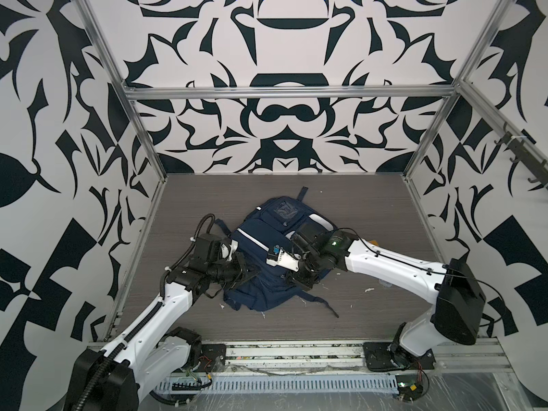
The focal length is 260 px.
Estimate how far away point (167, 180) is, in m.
1.243
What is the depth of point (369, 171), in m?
1.294
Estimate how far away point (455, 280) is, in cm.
48.5
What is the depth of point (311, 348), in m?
0.780
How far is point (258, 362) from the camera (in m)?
0.747
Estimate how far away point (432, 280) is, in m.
0.457
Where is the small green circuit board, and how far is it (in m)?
(410, 387), 0.716 m
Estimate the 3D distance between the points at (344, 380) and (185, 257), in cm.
55.5
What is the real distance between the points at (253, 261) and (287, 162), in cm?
60.0
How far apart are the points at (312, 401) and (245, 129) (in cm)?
96.7
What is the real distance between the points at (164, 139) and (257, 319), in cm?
84.0
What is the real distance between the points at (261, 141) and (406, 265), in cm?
83.5
